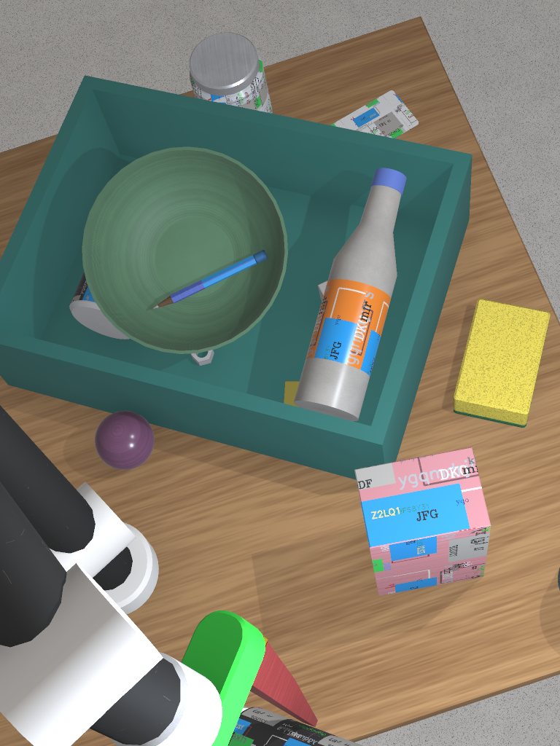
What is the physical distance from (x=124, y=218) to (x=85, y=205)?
4.56 inches

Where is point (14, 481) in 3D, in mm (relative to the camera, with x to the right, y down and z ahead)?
(-194, 80, 883)

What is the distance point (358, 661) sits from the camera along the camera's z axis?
42.23 inches

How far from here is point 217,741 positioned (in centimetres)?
68.1

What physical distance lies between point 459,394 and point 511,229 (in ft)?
0.681

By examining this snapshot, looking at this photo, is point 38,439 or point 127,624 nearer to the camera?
point 127,624

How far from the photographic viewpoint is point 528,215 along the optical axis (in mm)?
2298

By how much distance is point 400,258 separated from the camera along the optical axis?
122.4 centimetres

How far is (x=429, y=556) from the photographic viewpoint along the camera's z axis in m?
0.993

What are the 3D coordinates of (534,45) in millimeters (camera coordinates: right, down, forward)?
(518, -667, 2451)

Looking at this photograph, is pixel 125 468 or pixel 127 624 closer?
pixel 127 624

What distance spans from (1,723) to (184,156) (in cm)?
54.6

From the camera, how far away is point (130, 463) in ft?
3.728

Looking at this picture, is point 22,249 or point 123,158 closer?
point 22,249

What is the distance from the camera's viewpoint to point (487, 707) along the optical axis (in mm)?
1951

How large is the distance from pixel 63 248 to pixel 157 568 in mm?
350

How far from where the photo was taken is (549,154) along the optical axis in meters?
2.345
